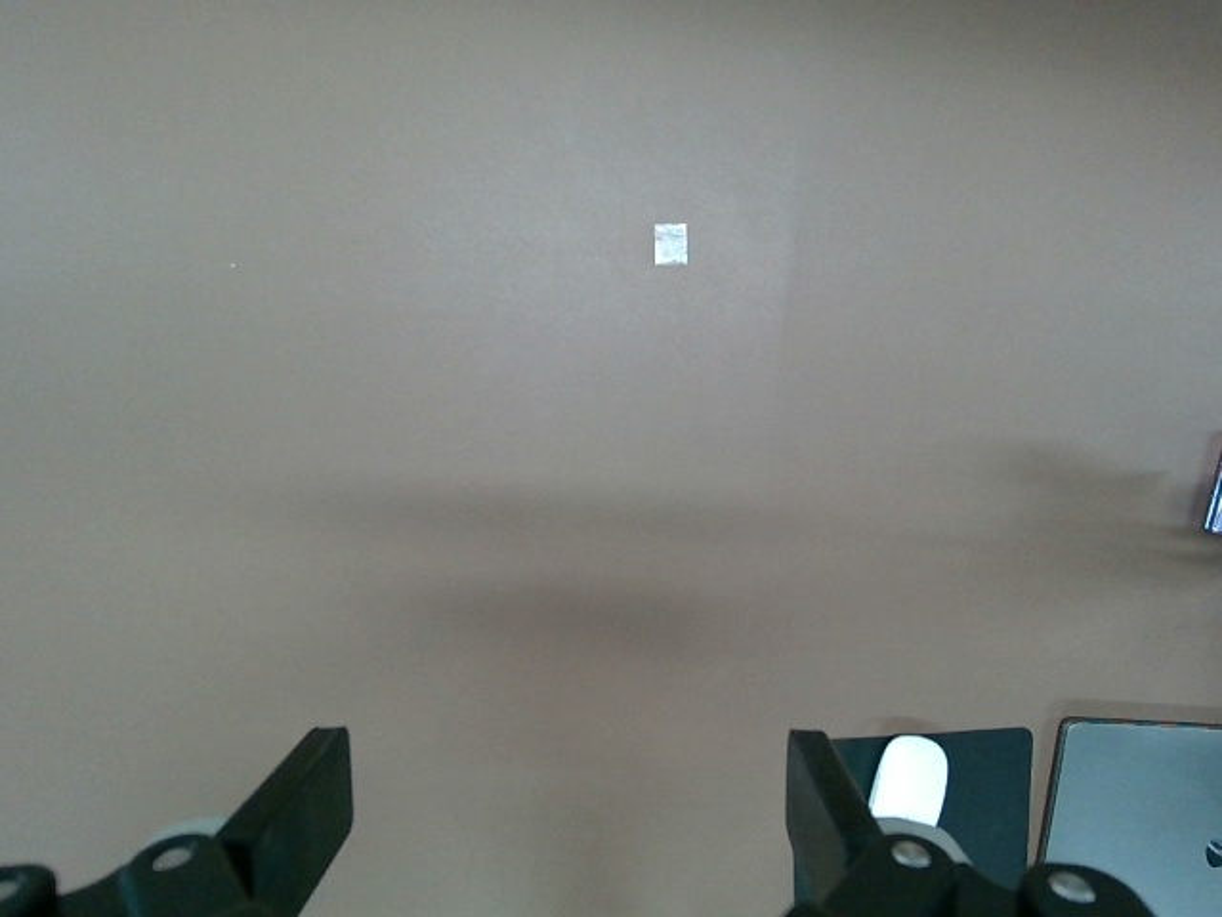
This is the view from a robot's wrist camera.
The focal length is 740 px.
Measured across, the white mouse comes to 5.9 cm.
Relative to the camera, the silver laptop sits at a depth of 62.8 cm.
